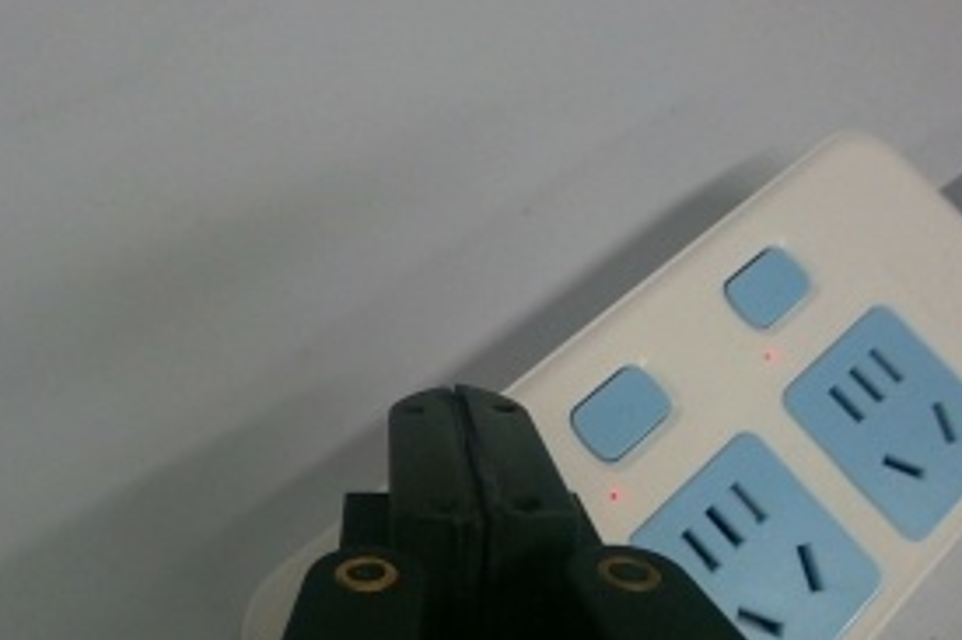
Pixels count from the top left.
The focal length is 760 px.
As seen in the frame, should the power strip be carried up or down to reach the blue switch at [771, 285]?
Up
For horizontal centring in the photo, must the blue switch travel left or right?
Left
